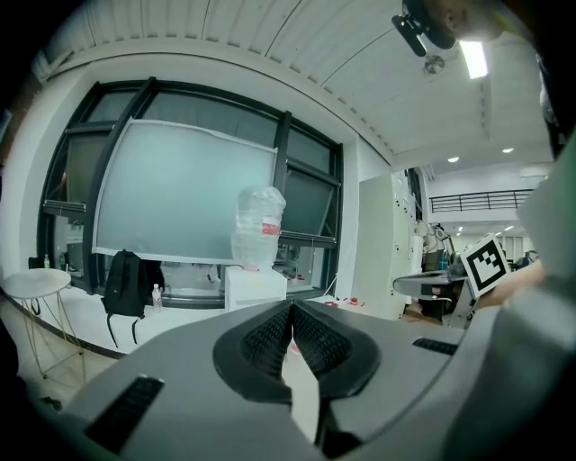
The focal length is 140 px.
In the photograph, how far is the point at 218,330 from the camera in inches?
2.37

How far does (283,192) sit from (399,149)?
242.2cm

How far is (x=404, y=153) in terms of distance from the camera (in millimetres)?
1904

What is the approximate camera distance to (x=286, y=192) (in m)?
1.445

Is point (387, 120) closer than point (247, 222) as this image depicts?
No

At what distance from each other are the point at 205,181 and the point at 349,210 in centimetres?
159.7

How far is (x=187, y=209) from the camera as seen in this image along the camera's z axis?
3.248 feet

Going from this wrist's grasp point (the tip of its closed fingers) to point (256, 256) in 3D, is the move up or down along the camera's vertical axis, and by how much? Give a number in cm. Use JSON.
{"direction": "down", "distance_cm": 7.1}

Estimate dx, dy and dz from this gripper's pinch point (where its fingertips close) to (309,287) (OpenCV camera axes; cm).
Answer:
(26.1, 71.1, 164.5)

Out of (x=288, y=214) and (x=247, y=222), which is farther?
(x=288, y=214)

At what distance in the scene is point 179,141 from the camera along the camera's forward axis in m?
0.907

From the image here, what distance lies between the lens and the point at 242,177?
121.6 cm

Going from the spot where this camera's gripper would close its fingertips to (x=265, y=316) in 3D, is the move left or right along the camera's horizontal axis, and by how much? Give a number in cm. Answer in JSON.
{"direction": "left", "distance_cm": 2.3}

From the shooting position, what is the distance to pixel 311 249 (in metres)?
1.763

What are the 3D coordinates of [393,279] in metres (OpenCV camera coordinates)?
(1.051, 0.486, 1.132)

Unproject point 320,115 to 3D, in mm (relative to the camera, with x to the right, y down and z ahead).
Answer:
(387, -1421, 1351)

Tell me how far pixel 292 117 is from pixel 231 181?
115.1cm

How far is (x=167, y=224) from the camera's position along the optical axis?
90.9 centimetres

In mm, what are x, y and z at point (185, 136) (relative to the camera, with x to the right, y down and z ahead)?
(-962, -885, 931)

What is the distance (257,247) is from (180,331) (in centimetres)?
62.3

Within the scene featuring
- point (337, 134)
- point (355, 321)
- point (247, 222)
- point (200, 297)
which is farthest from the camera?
point (337, 134)

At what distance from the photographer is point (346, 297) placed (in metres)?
1.464

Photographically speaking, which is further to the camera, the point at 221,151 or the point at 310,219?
the point at 310,219

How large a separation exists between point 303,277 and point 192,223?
4.579ft

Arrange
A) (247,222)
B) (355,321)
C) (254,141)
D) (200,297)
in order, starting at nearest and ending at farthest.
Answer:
(355,321)
(247,222)
(200,297)
(254,141)

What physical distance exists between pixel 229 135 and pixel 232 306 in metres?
1.467

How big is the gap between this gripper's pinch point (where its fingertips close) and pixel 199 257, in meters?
1.227
